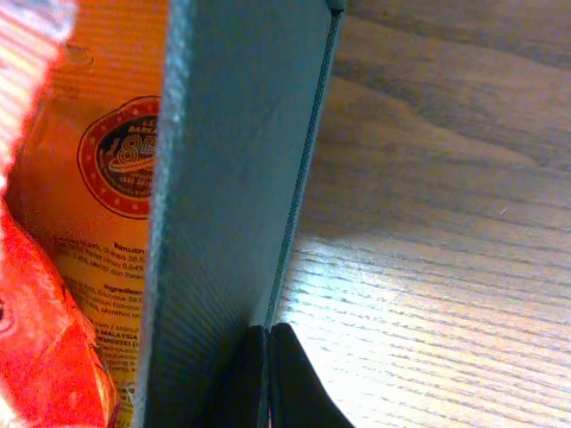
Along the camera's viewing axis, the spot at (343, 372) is 0.13 m out.
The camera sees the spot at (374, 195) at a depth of 0.11 m.
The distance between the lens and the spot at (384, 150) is 0.11 m.
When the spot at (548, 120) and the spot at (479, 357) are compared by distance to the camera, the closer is the spot at (548, 120).
